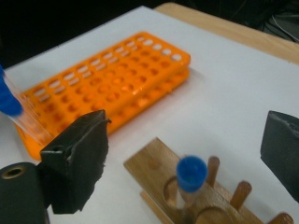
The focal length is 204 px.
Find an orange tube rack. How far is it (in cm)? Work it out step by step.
Position in the image: (106, 88)
Opposite edges: (21, 136), (184, 52)
Apparent size = sqrt((184 - 21)**2 + (136 - 52)**2) = 183 px
Real size ~ 24.1 cm
Depth = focal length * real size / apparent size = 204 * 24.1 / 183 = 26.9 cm
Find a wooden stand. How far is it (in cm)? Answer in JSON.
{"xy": [153, 168], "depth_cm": 15.1}
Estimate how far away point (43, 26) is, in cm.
97.9
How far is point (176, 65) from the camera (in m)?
0.290
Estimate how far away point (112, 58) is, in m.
0.318
